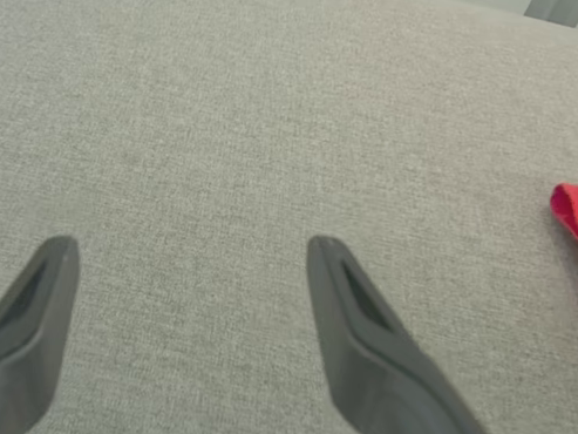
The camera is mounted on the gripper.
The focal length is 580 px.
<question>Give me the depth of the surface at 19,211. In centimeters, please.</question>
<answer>around 21.4 centimeters</answer>
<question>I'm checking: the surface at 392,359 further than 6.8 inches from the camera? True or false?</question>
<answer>false</answer>
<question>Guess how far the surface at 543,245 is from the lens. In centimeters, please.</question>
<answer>around 27.4 centimeters</answer>
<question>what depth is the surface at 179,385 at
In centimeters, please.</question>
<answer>around 19.0 centimeters</answer>
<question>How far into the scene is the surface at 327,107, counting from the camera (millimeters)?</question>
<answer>around 310 millimeters</answer>
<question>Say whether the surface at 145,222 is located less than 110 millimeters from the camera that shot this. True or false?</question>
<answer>false</answer>
